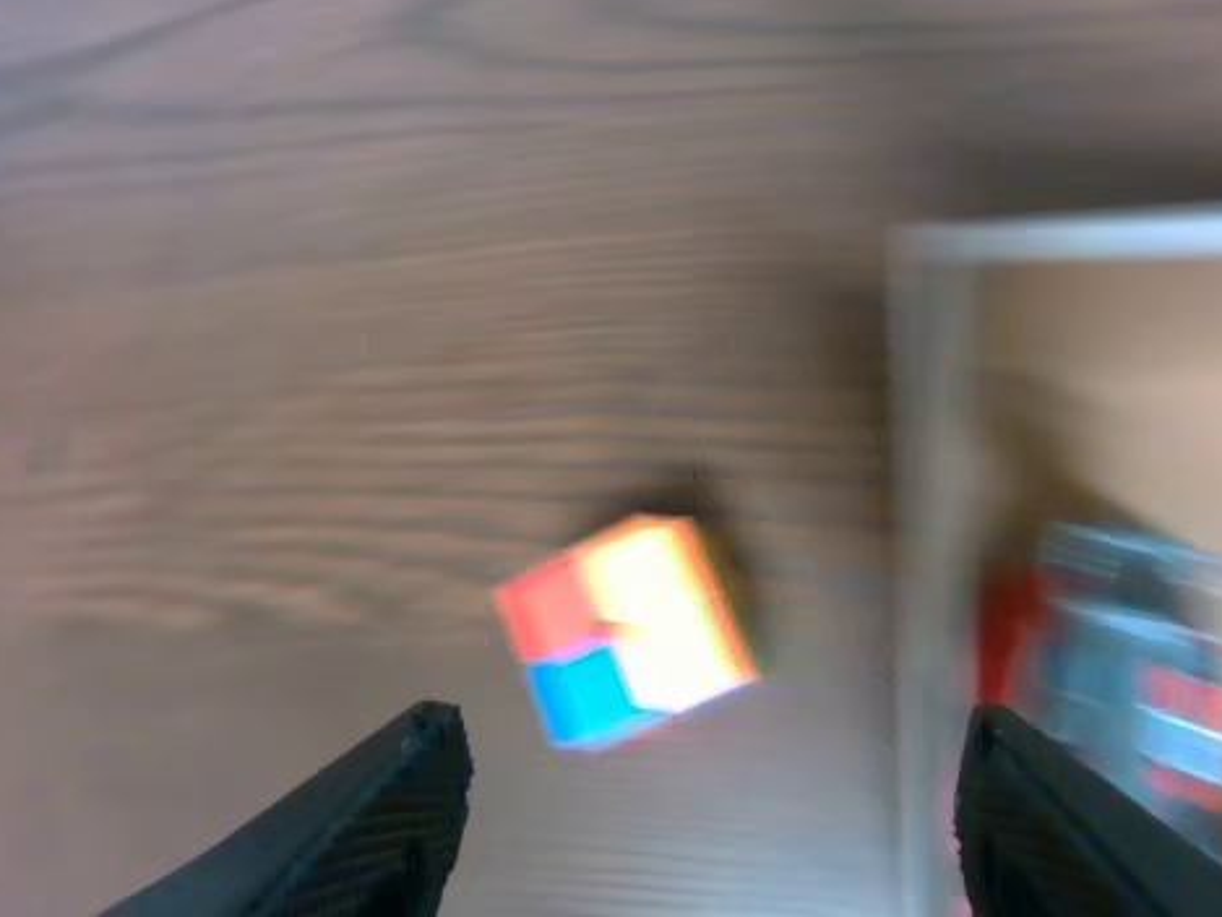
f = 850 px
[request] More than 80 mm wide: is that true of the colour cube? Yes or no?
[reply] No
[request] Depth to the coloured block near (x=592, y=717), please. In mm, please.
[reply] Approximately 227 mm.
